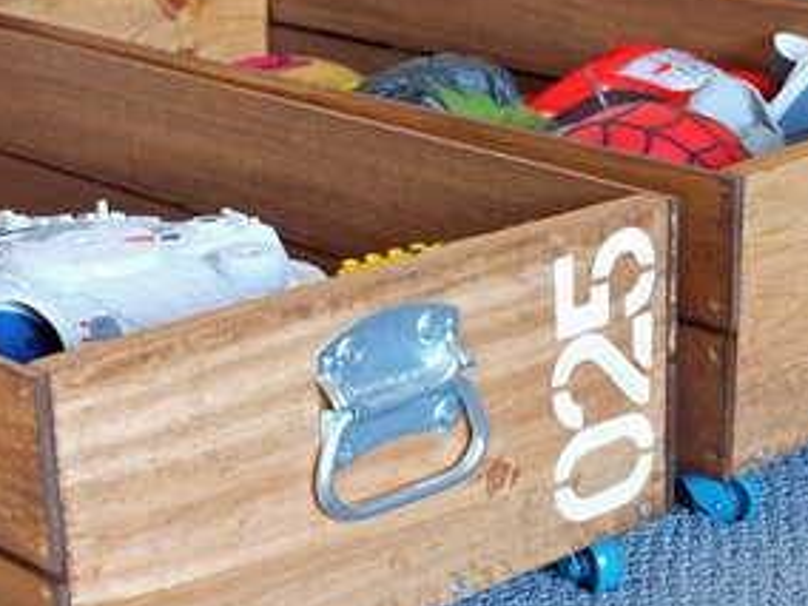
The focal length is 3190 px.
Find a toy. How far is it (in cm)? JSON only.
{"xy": [75, 277], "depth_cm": 169.5}
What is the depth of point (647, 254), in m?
1.679
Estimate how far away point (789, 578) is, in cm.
175.2
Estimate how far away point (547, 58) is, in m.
2.168
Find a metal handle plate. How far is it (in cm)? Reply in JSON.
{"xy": [396, 399], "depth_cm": 156.9}
